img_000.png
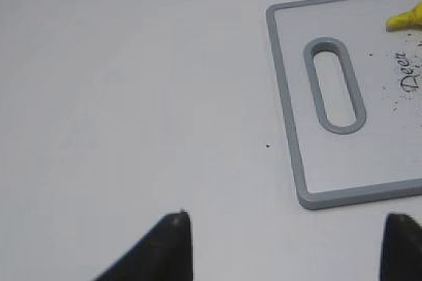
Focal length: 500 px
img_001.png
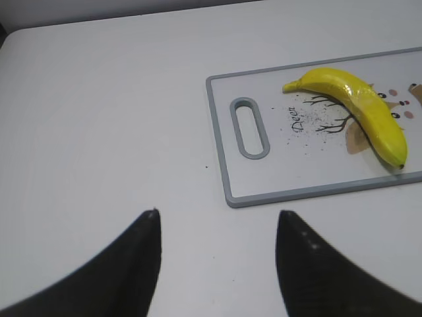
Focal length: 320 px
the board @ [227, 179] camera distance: 0.393 metres.
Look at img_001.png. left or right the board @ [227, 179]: Right.
